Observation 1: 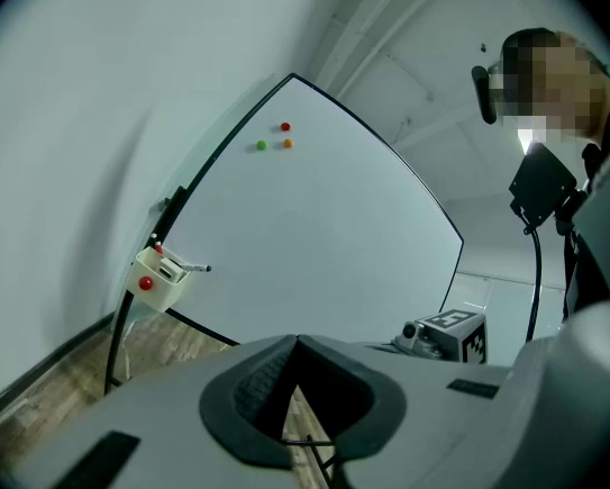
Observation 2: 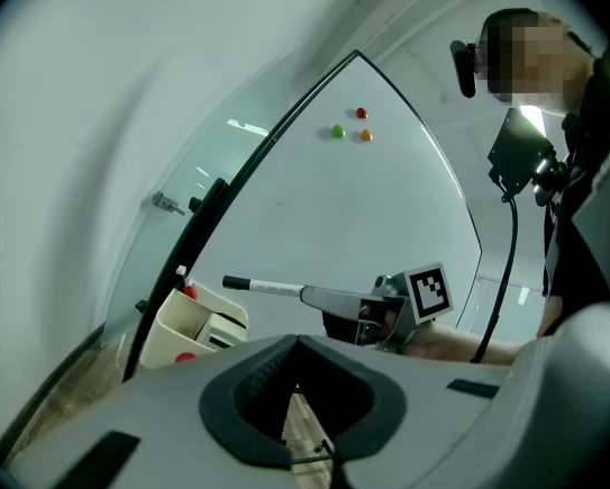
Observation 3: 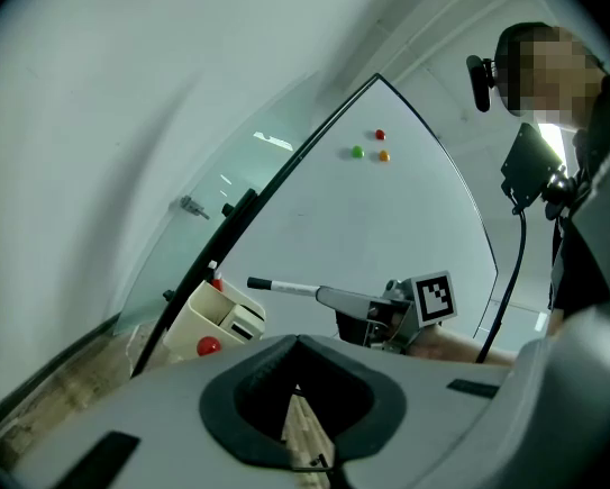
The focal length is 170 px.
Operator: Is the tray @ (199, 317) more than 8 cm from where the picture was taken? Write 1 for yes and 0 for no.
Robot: 1
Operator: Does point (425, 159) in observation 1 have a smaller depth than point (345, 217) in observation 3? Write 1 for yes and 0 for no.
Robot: 0
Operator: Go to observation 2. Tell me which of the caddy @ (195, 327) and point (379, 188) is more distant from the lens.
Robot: point (379, 188)
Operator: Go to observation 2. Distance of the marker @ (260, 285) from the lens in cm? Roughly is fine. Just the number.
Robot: 22
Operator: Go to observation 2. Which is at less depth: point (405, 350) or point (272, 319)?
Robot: point (405, 350)
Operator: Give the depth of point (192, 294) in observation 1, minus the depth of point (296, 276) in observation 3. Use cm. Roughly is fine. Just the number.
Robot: 7
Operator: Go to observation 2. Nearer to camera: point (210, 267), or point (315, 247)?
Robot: point (210, 267)
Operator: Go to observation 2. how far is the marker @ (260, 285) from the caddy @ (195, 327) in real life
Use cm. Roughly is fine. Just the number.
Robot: 12
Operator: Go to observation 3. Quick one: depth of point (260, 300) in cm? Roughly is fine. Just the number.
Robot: 31
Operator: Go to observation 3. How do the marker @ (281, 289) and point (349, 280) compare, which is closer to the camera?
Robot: marker @ (281, 289)
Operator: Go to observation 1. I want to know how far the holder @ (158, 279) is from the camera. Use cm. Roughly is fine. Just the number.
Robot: 28
